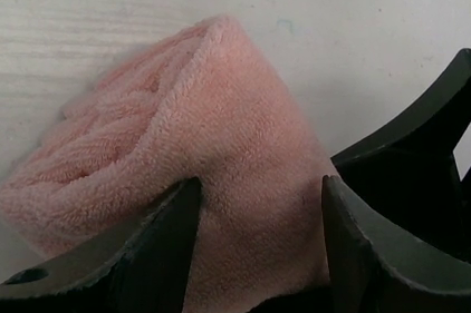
what sideways move puts the gripper in line with the pink towel at (199,107), in mm? Answer in JSON. Positive means right.

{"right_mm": -18}

Please estimate how far the pink towel at (199,107) lies ahead of the gripper tips along its pointing axis. [mm] Answer in JSON.

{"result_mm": 11}

